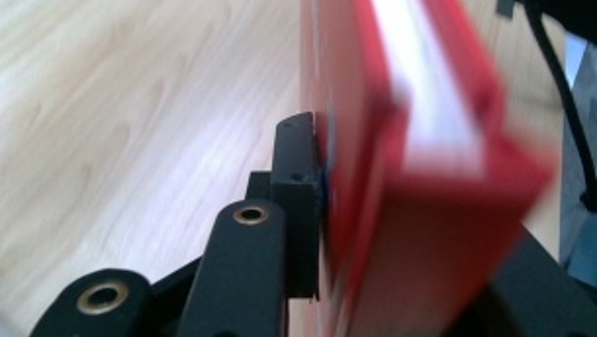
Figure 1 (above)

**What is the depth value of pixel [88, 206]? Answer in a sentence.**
It's about 0.287 m away.

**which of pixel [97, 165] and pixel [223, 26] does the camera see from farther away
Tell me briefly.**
Pixel [223, 26].

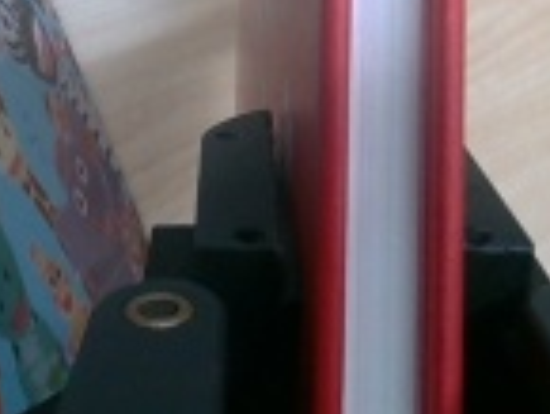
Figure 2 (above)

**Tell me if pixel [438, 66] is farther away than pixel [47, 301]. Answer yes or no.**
no

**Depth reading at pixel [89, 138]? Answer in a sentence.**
It's about 0.300 m away.

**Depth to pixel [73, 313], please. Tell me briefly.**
Approximately 0.234 m.

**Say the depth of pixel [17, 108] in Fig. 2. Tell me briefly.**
Close to 0.241 m.

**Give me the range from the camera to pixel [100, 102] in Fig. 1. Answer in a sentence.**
Pixel [100, 102] in Fig. 1 sits about 0.330 m away.

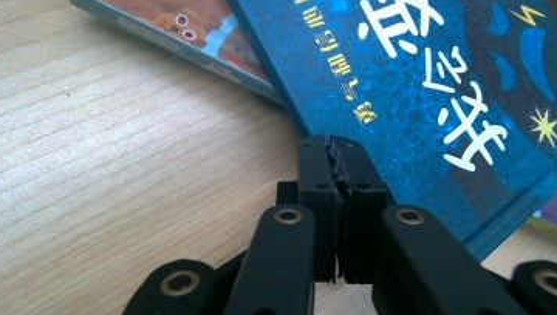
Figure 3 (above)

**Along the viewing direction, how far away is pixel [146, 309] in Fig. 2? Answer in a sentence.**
Pixel [146, 309] in Fig. 2 sits about 0.077 m away.

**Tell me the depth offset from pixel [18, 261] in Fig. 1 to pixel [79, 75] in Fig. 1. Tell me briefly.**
Approximately 0.076 m.

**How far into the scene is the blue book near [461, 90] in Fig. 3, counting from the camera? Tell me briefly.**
Roughly 0.119 m from the viewpoint.

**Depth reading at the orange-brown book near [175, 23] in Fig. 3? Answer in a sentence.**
That's 0.107 m.

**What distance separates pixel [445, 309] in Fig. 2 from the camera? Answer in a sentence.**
It's 0.073 m away.

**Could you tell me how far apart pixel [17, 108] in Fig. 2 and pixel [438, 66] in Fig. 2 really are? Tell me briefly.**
About 0.192 m, straight-line.

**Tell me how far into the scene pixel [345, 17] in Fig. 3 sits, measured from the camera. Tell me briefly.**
Approximately 0.108 m.

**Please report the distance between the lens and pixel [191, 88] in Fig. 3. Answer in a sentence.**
It's roughly 0.126 m from the lens.

